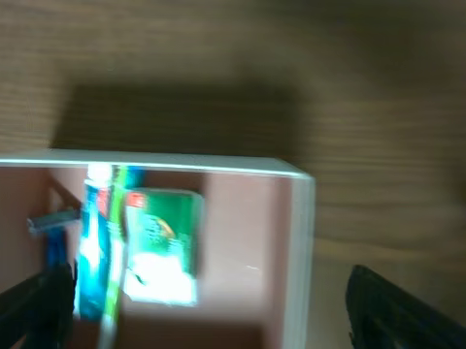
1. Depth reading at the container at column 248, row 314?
approx. 0.269 metres
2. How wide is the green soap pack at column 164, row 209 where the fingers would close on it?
approx. 0.051 metres
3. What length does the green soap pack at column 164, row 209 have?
approx. 0.090 metres
